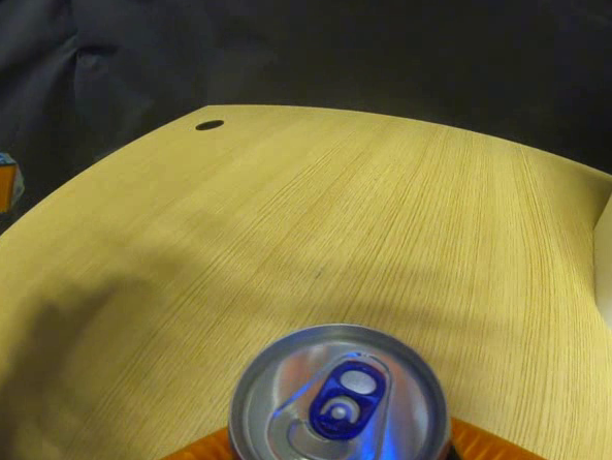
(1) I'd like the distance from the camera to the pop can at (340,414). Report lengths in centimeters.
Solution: 8.6
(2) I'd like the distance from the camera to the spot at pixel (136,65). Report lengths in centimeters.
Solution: 52.5
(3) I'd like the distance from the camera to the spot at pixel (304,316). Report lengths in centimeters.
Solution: 20.4
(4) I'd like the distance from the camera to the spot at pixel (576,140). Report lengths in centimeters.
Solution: 37.0
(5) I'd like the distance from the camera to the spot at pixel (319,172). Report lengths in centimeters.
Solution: 35.5
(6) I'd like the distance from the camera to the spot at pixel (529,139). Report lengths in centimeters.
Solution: 41.7
